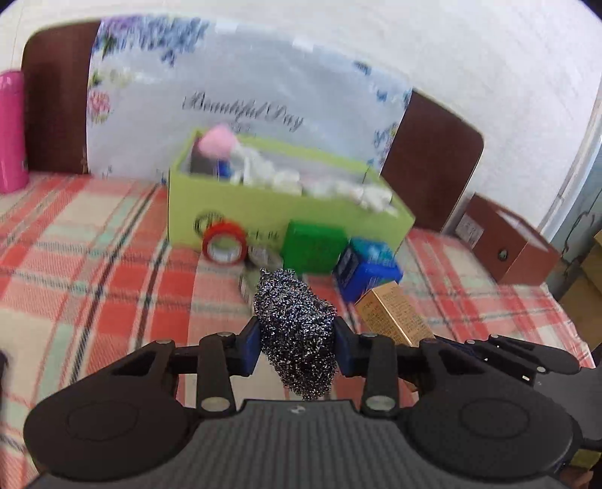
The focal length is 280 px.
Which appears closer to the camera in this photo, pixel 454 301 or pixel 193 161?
pixel 193 161

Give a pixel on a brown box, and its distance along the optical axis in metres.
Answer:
[507, 240], 0.426 metres

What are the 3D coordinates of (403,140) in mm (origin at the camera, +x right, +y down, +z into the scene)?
(175, -188, 407)

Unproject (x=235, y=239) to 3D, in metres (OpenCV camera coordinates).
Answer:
(-0.061, -0.015, 0.273)

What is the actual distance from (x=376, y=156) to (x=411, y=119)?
3.47 inches

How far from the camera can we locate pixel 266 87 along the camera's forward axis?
1.070ft

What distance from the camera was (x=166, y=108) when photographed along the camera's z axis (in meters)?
0.32

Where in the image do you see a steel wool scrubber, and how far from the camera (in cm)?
[295, 331], 12.9 cm

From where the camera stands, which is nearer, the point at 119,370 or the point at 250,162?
the point at 119,370

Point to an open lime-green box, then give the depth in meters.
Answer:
(285, 218), 0.282 meters

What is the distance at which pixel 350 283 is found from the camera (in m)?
0.29

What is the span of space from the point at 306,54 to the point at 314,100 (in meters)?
0.07

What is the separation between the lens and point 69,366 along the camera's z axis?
0.15 metres

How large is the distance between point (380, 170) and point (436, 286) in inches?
8.19

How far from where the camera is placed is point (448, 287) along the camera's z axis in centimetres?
38.7

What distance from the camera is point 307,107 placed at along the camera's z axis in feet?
1.16

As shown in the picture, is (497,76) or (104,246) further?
(497,76)

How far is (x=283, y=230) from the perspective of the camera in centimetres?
29.1

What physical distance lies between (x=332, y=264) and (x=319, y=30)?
32.5 centimetres

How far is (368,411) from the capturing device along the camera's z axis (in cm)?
5.9
